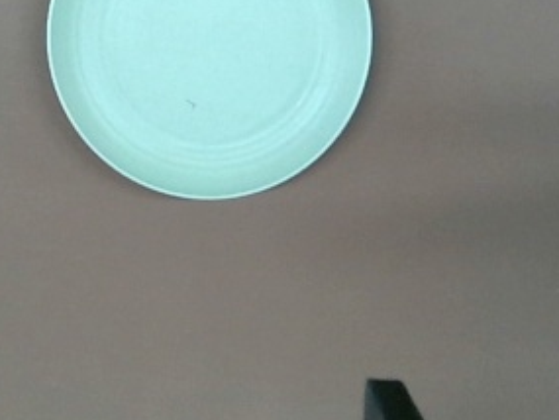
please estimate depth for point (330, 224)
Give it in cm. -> approx. 58.5 centimeters
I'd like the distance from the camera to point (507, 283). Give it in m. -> approx. 0.606 meters
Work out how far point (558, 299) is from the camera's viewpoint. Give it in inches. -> approx. 24.1 inches
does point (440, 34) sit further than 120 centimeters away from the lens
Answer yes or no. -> no
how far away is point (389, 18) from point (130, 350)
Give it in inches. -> approx. 12.6 inches
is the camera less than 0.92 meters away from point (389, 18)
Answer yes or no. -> yes
